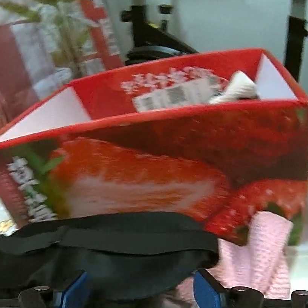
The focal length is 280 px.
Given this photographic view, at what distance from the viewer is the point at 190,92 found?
0.40 m

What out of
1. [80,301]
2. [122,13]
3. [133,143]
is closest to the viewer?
[80,301]

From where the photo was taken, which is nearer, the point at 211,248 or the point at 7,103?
the point at 211,248

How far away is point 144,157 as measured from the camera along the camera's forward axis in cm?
20.5

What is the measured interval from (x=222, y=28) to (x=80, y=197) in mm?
1153

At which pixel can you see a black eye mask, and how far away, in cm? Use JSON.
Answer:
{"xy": [109, 251], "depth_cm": 17.0}

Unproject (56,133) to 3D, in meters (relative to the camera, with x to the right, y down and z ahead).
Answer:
(-0.076, -0.018, 0.214)

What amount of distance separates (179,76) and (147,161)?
0.732 ft

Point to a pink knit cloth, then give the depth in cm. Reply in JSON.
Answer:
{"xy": [256, 255], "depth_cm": 17.9}

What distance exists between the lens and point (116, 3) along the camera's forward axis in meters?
1.16

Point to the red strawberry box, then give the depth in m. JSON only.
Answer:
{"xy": [154, 164], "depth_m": 0.207}

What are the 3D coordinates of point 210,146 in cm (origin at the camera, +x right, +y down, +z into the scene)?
(3.8, -0.6, 18.8)

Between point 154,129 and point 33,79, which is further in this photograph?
point 33,79

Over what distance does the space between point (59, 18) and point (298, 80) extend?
2.598 feet

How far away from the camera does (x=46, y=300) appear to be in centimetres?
8.2

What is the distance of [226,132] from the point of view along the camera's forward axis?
18.1 centimetres

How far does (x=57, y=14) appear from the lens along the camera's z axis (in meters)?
0.79

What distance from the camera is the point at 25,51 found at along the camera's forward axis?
0.72 metres

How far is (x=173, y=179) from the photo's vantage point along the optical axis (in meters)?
0.21

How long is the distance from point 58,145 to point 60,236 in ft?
0.24
